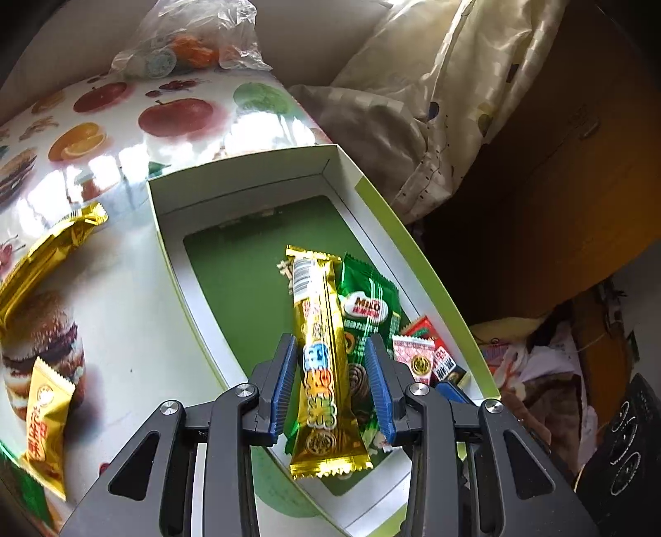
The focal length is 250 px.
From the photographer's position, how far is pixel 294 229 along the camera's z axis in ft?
0.579

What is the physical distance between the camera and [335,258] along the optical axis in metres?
0.162

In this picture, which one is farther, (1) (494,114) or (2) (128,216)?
(1) (494,114)

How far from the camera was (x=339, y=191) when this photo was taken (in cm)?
20.3

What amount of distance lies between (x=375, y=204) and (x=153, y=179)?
0.497 ft

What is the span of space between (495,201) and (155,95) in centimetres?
81.2

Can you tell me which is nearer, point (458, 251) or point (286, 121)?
point (286, 121)

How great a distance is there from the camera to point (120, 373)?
0.095 metres

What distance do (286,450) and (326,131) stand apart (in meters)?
0.508

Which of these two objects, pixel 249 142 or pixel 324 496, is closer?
pixel 324 496

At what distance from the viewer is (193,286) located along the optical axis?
13.2cm

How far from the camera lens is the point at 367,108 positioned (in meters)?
0.410

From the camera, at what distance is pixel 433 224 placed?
2.451ft

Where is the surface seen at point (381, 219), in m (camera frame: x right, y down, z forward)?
(0.039, -0.044, 0.184)

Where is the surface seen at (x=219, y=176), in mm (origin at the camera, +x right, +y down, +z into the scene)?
(-71, -66, 144)

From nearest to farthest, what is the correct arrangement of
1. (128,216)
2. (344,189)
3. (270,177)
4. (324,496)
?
1. (324,496)
2. (128,216)
3. (270,177)
4. (344,189)

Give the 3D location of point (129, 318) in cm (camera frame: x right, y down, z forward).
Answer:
(-11.2, 2.3, 11.0)

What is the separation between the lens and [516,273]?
0.642m

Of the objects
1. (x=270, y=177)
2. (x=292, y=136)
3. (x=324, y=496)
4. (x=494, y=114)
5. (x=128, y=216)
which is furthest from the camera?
(x=494, y=114)

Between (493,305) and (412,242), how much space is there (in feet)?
2.544

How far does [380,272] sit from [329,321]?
0.077m

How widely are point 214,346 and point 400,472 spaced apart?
145 millimetres

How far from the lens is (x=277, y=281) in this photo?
6.12 inches
